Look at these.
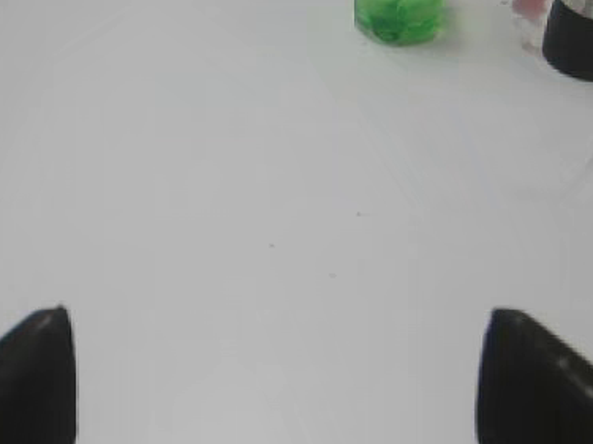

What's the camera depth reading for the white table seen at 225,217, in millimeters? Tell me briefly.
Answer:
Around 431 millimeters.
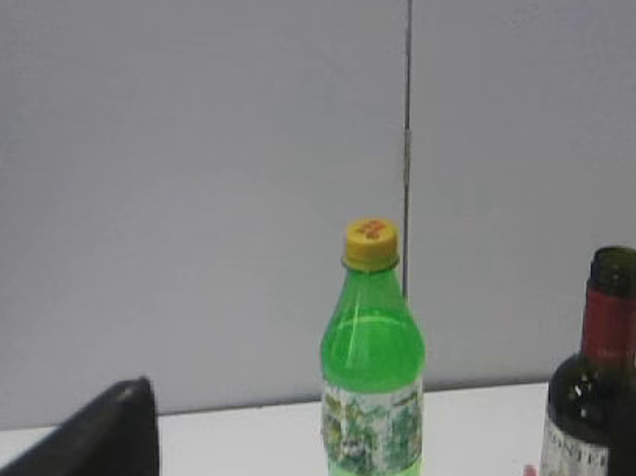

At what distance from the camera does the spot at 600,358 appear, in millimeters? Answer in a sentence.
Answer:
The camera is 394 millimeters from the spot at 600,358.
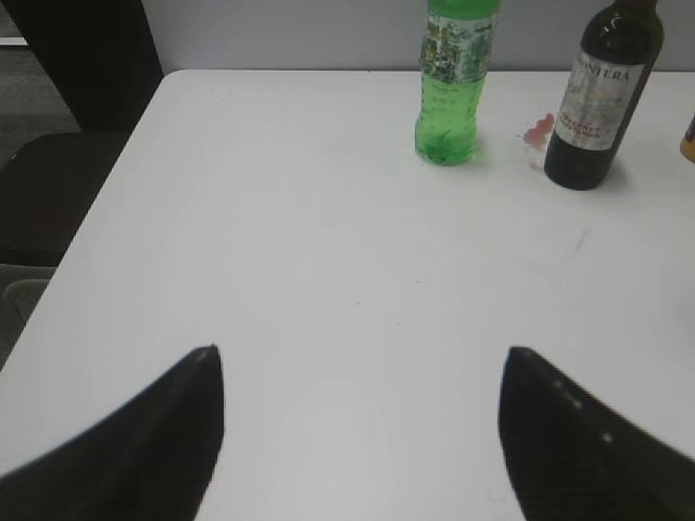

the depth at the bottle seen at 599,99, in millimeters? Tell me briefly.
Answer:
Depth: 426 millimeters.
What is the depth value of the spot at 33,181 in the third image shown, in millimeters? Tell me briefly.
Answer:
878 millimeters from the camera.
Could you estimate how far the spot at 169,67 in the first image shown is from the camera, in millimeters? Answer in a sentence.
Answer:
It's roughly 511 millimeters from the lens.
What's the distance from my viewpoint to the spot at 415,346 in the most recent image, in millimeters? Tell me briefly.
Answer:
Depth: 388 millimeters.
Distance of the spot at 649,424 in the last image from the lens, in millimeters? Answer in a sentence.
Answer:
That's 342 millimeters.
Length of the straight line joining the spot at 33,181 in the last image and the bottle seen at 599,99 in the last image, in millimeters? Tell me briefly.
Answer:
Looks like 847 millimeters.
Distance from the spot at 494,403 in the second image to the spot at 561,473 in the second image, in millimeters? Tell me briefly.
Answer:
About 208 millimeters.
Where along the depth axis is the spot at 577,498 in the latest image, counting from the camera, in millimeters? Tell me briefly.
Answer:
Somewhere near 84 millimeters.
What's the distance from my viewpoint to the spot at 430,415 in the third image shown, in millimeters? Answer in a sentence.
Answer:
The spot at 430,415 in the third image shown sits about 352 millimeters away.
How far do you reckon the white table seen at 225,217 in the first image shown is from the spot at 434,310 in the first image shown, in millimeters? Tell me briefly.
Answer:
Approximately 123 millimeters.
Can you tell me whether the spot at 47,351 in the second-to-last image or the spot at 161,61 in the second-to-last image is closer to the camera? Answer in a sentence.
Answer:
The spot at 161,61 in the second-to-last image is closer.
